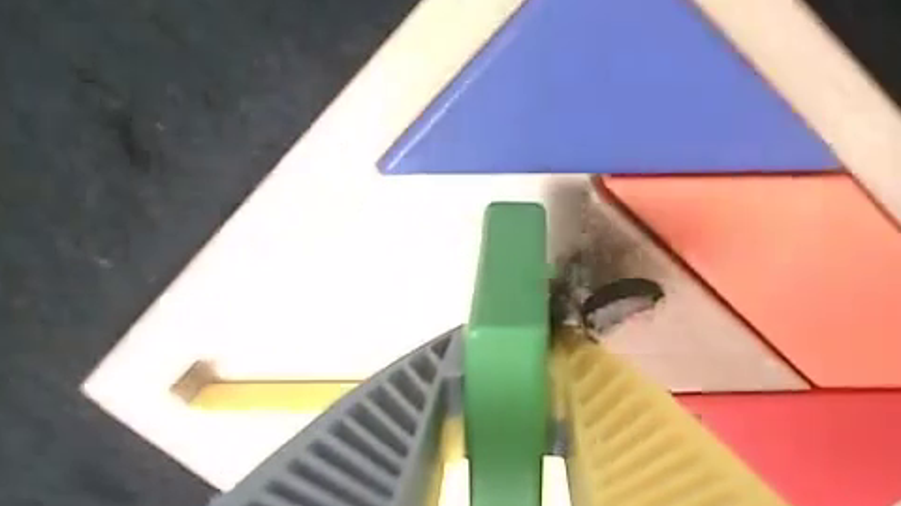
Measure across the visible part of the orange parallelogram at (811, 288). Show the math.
True span ≈ 2.6 cm
Opposite edges: (765, 339), (883, 213)
Span in pixels = √((883 - 765)² + (339 - 213)²) = 173 px
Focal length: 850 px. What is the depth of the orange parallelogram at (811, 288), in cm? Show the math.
Distance = focal length · true span / span in pixels = 850 · 2.6 / 173 = 12.8 cm
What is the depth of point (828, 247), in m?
0.129
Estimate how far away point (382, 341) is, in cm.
13.7
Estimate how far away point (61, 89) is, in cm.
12.4
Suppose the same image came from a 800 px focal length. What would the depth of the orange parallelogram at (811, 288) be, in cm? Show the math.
Distance = focal length · true span / span in pixels = 800 · 2.6 / 173 = 12.0 cm
